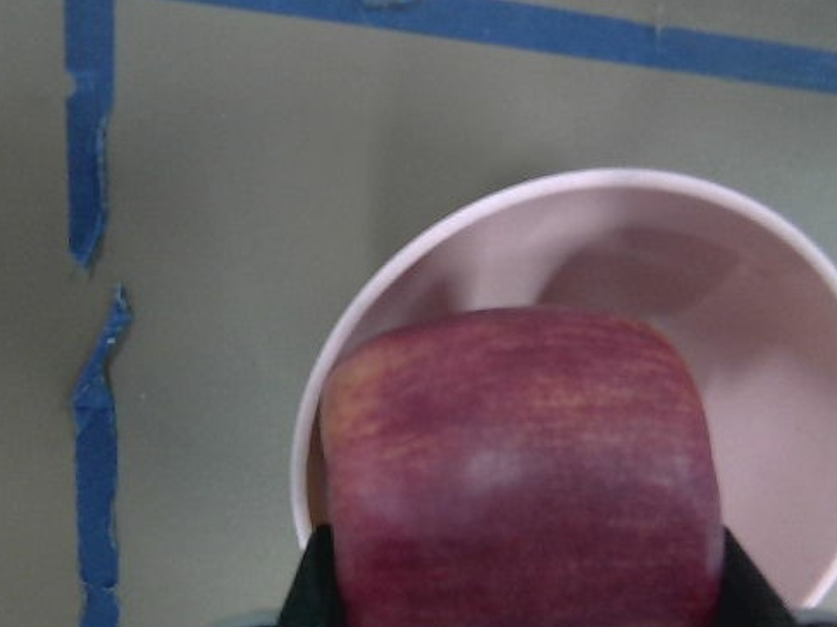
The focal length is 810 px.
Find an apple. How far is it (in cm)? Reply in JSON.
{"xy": [522, 496], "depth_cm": 12.1}
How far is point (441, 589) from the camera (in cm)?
12.1
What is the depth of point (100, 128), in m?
0.17
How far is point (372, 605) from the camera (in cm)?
12.3
